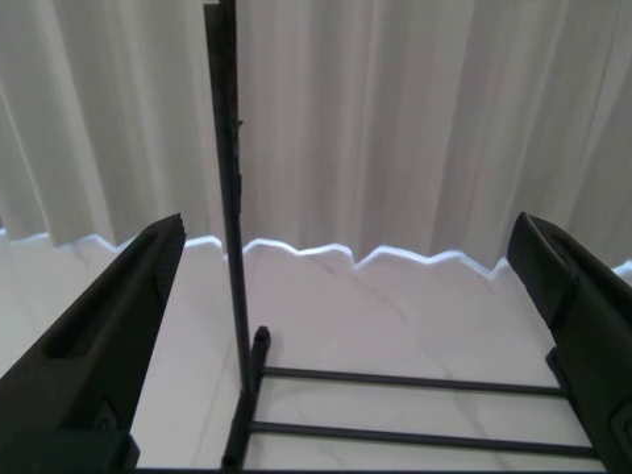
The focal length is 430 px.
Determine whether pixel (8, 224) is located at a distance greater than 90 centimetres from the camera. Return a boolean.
true
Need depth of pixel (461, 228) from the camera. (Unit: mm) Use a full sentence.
Relative to the camera, pixel (461, 228) sits at a depth of 1336 millimetres.
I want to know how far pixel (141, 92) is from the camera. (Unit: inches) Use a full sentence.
Pixel (141, 92) is at a depth of 45.1 inches.
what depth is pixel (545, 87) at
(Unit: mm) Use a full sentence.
Pixel (545, 87) is at a depth of 1072 millimetres.
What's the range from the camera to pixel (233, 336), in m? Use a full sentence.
The estimated depth of pixel (233, 336) from the camera is 1.054 metres.
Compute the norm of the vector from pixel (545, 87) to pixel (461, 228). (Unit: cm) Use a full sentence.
In the real scene, pixel (545, 87) and pixel (461, 228) are separated by 45.7 centimetres, point to point.
